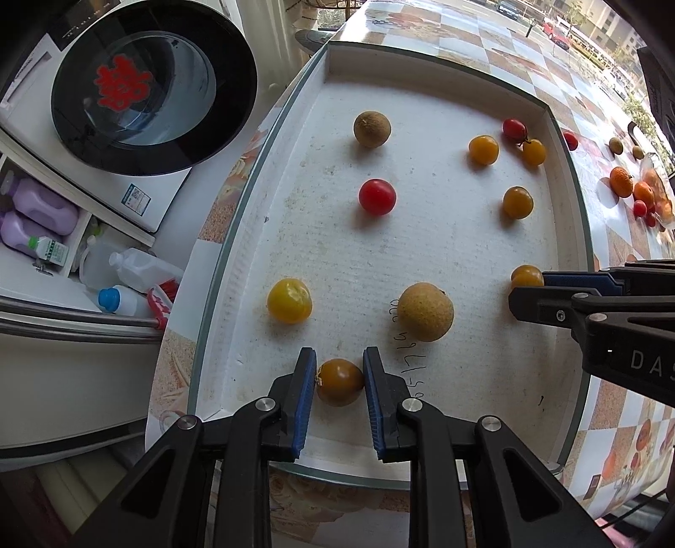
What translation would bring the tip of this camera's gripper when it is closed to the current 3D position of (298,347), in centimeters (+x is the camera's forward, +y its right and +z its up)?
(0.2, -2.1, 0.4)

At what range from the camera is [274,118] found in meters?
0.173

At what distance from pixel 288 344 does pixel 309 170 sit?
10.7 cm

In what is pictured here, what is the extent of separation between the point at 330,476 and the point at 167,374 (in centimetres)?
11.8

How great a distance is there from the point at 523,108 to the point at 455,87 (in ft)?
0.226

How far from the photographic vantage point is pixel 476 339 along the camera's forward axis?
5.12 inches

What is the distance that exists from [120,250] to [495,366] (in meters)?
0.945

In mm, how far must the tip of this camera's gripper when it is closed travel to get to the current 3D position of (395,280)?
49

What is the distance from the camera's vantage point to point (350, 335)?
0.132m

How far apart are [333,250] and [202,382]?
9.7cm

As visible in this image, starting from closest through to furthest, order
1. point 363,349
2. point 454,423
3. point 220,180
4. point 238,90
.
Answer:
point 454,423
point 363,349
point 238,90
point 220,180

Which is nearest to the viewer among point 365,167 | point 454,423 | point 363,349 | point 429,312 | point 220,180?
point 454,423

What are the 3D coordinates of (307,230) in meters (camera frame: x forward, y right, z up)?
(0.146, -0.019, 0.033)

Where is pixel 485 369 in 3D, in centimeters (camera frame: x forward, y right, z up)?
(12.7, 8.2, -4.6)

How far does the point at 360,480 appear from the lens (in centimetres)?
9.1

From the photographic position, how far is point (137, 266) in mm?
530

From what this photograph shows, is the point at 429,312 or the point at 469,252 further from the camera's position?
the point at 469,252

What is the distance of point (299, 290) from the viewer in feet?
0.398

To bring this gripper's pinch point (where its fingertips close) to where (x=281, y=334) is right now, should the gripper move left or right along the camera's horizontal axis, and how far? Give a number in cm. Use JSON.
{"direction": "left", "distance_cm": 3.1}

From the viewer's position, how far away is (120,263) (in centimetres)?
51.7

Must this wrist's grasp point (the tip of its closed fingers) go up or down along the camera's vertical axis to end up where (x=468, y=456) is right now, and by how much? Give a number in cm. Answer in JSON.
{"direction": "down", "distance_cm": 1.9}

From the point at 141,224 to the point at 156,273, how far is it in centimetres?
25.1

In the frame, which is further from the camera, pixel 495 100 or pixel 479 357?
pixel 495 100

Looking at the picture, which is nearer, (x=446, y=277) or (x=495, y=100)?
(x=446, y=277)

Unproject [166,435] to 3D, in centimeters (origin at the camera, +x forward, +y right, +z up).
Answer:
(5.7, -5.3, -4.5)

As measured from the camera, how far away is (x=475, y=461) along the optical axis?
2.37 inches

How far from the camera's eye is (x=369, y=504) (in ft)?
0.366
